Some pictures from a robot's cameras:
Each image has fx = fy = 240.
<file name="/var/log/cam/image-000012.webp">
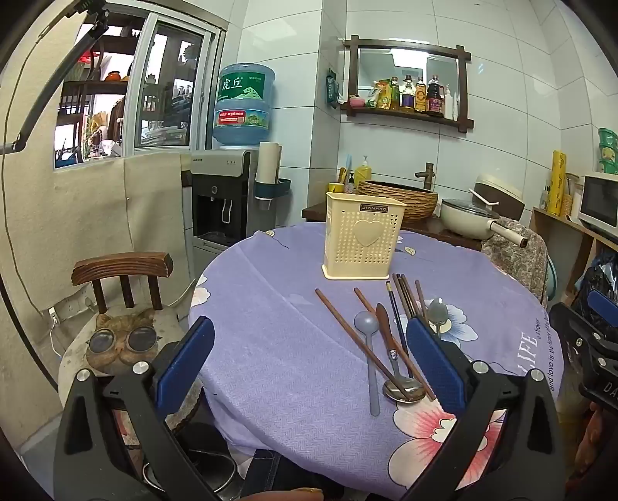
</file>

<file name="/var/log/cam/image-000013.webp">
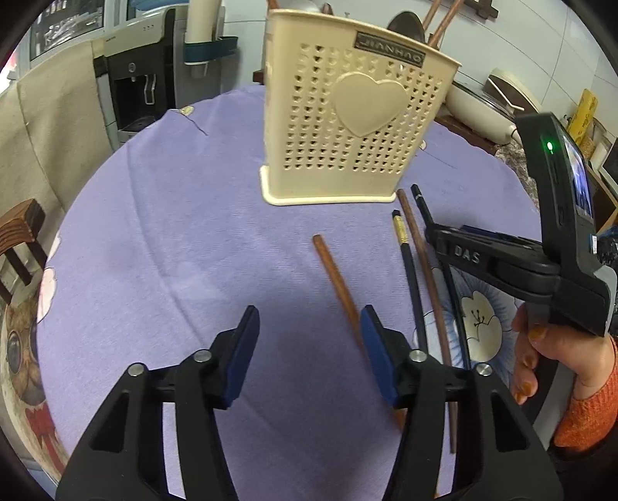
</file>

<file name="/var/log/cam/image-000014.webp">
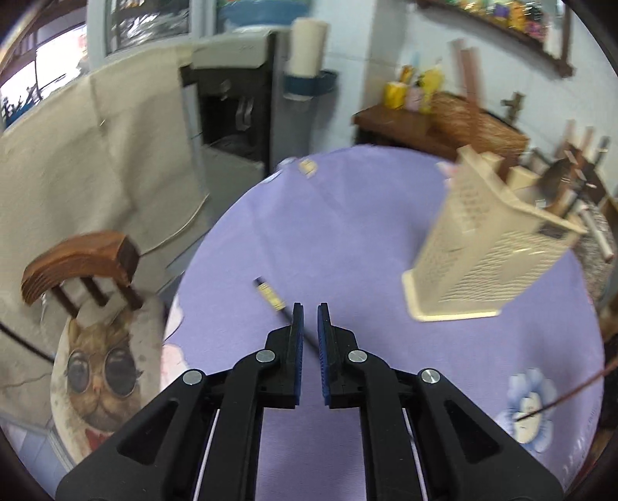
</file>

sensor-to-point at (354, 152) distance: 41.2 cm
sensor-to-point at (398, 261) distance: 26.0 cm
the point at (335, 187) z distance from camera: 33.8 cm
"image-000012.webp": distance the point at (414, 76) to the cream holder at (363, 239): 125.5 cm
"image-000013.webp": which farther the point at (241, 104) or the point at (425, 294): the point at (241, 104)
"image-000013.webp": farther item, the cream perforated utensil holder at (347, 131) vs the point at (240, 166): the point at (240, 166)
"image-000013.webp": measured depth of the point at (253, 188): 20.9 cm
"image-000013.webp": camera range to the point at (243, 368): 8.4 cm
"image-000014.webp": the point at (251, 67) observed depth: 45.7 cm
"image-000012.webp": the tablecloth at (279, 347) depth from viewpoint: 27.0 cm
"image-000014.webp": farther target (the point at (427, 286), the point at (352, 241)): the point at (352, 241)
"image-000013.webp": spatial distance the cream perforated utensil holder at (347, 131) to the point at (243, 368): 16.1 cm
